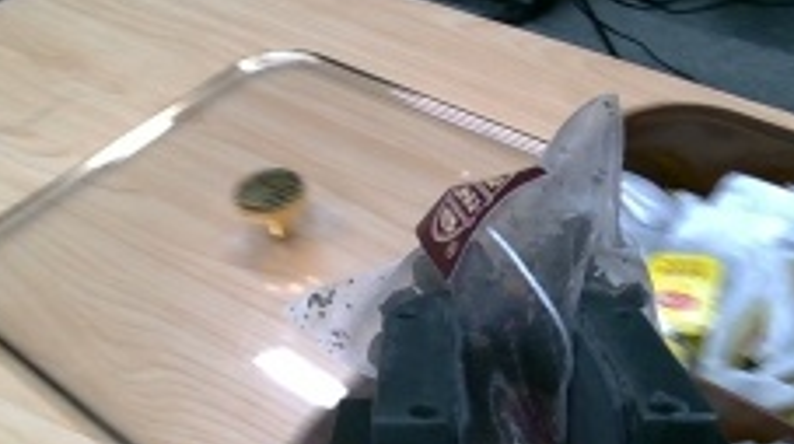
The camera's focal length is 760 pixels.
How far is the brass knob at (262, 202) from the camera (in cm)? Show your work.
Real span ≈ 3.0 cm
Edge pixels: (236, 202), (302, 202)
Span in pixels = 302 − 236 = 66 px
Depth = focal length × real span ÷ span in pixels = 760 × 3.0 ÷ 66 = 34.5 cm
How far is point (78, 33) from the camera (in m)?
0.519
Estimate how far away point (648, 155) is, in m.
0.328
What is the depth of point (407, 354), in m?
0.087
